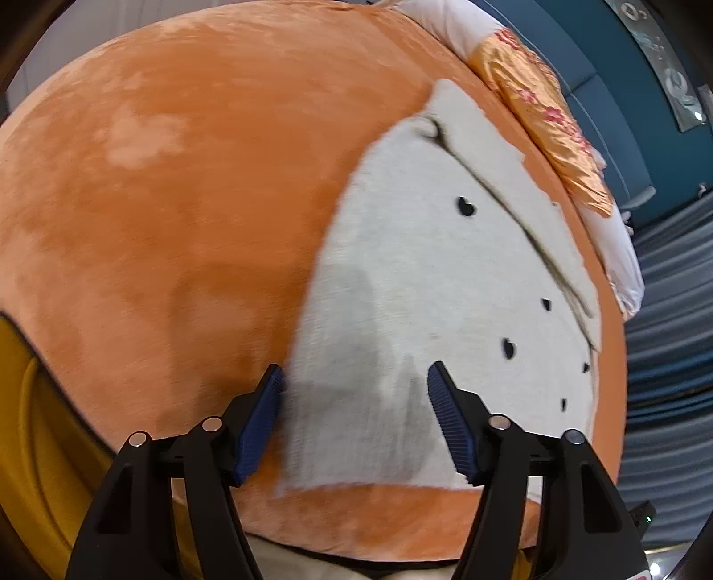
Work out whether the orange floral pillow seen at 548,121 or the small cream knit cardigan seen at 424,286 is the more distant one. orange floral pillow
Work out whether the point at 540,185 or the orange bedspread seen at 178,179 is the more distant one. point at 540,185
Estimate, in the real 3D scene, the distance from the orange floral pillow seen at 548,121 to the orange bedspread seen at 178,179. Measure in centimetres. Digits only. 100.6
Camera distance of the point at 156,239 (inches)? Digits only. 3.8
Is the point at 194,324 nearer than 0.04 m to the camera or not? no
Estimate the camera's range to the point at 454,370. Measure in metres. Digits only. 0.163
